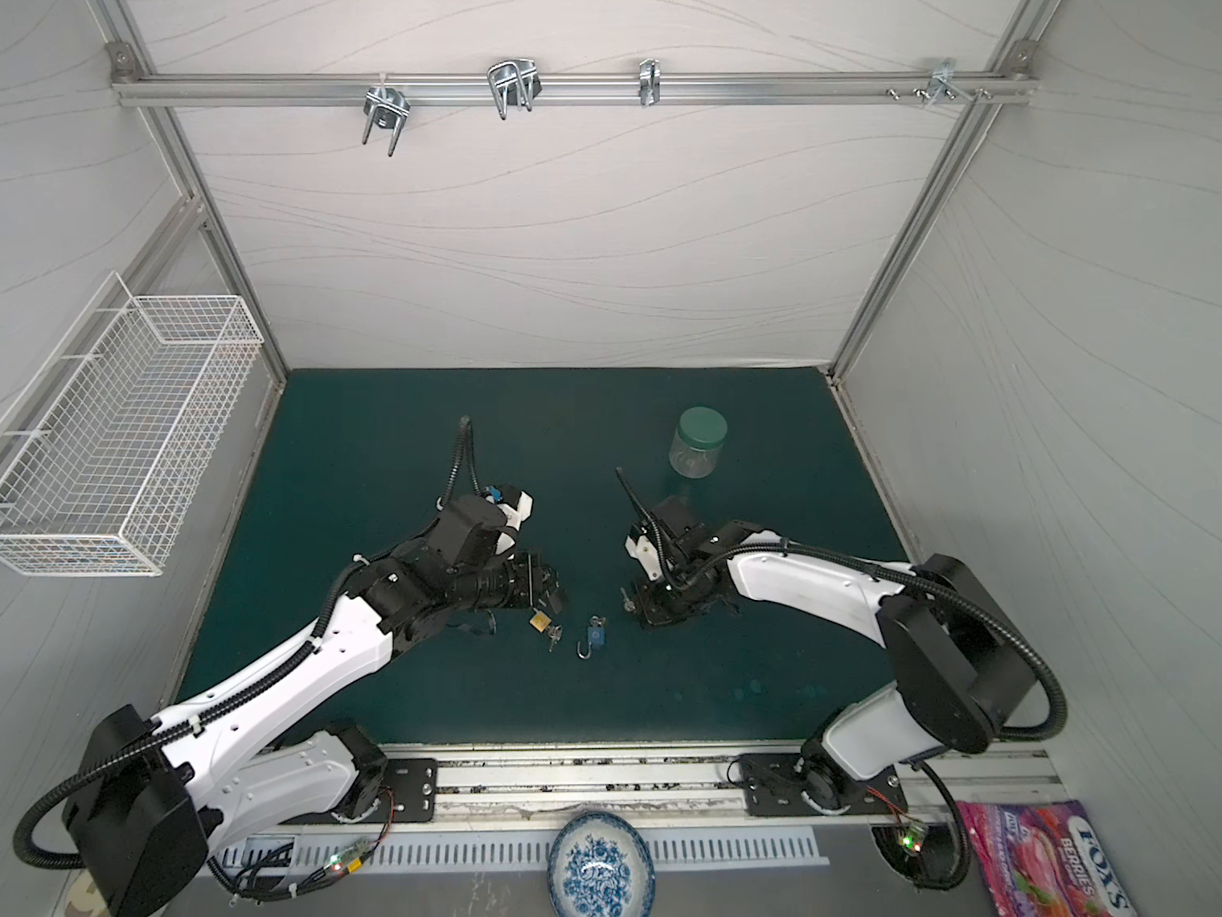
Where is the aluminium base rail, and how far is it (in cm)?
(486, 783), 76.9 cm
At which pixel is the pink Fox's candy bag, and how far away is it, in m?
(1040, 857), 0.693 m
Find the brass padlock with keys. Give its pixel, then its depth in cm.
(539, 620), 89.0 cm
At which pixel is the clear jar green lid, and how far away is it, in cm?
(702, 430), 101.1 cm
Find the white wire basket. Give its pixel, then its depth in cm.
(102, 459), 69.9 cm
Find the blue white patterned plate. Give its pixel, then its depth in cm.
(600, 864), 69.7 cm
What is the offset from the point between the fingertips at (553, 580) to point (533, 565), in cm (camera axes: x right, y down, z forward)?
-2.5, -4.1, -9.3
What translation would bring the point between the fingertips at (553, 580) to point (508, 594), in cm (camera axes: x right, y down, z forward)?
-5.4, -0.9, -9.6
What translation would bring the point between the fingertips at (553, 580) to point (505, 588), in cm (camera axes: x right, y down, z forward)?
-5.7, -1.7, -10.0
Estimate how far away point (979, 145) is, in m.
0.889
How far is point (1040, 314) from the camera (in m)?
0.792
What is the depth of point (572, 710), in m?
0.817
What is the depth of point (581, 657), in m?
0.862
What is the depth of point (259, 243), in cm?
102.9
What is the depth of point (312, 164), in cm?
93.2
